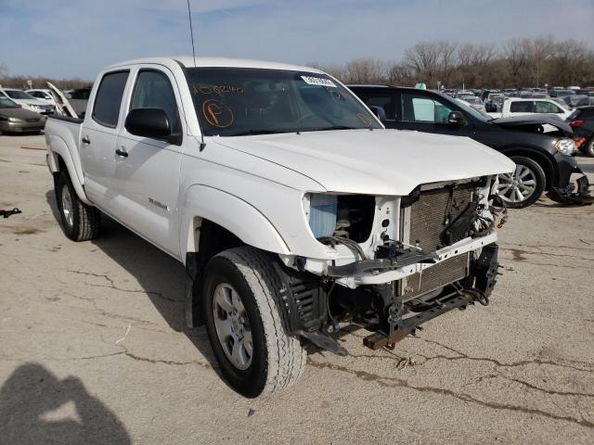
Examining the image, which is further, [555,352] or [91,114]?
[91,114]

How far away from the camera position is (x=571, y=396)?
2.99 m

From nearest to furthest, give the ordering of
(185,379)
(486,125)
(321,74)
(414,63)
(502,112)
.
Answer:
(185,379) < (321,74) < (486,125) < (502,112) < (414,63)

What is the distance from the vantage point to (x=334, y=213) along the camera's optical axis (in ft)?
8.66

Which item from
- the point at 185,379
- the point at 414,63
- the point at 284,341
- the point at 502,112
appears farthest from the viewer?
the point at 414,63

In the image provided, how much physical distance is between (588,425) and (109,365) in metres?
2.91

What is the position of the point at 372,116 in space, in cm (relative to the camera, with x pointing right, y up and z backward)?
(66, 93, -441)

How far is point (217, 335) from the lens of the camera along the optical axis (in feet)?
10.4

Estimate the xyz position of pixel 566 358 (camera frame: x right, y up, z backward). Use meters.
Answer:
(1.82, -0.92, -3.40)

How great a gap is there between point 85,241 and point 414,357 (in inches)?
170

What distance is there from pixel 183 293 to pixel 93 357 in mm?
1174

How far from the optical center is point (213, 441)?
2.66 metres

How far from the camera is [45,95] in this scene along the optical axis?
97.2 ft

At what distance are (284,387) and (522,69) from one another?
262 ft

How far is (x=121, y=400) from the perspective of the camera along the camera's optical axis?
2.98 meters

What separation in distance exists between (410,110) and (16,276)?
240 inches

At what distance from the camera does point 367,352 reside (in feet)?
11.5

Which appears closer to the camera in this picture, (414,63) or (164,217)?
(164,217)

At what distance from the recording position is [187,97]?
3.43 m

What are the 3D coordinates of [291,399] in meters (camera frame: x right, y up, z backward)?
(-0.03, -1.06, -3.01)

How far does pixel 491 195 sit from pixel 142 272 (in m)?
3.38

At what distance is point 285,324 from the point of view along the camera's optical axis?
2.69m
